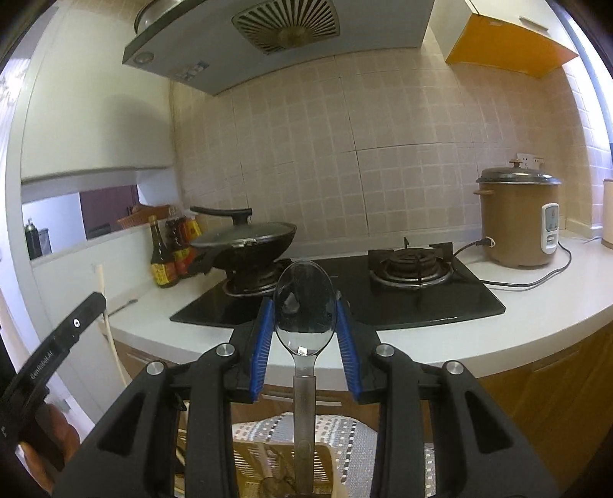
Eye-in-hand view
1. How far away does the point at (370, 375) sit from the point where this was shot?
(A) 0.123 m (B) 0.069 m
B
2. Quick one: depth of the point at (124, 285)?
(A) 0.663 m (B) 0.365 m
A
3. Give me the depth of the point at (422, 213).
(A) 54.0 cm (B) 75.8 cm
B
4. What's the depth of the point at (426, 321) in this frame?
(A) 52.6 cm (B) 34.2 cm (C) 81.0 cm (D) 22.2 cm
B
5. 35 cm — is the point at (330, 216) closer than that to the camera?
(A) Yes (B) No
B
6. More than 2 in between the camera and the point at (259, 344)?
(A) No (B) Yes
B
